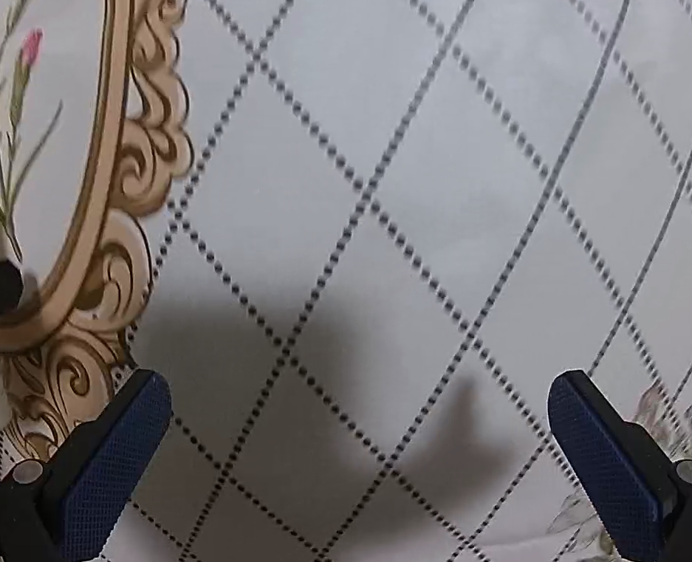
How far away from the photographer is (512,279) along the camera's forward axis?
0.565 feet

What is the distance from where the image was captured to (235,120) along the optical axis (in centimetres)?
16.1

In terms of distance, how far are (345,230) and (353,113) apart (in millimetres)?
44

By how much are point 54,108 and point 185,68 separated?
0.067 m

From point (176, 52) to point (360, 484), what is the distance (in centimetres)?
20.0

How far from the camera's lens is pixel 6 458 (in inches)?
7.72

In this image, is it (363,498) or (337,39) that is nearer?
(337,39)

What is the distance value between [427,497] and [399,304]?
0.096m

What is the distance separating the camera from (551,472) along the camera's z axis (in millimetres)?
190

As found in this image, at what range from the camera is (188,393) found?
0.603 feet

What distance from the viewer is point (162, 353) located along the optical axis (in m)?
0.180

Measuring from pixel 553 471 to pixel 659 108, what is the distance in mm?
177

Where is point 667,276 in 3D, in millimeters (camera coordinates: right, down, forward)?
(147, 1, 171)

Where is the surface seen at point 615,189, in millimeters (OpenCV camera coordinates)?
(113, -37, 164)

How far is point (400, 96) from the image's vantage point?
0.520 ft

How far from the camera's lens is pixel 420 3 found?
0.494 ft

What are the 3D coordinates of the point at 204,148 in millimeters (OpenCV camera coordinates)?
(-55, -50, 163)

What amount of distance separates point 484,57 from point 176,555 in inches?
11.21

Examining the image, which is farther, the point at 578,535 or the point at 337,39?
the point at 578,535

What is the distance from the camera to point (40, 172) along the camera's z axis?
0.543ft
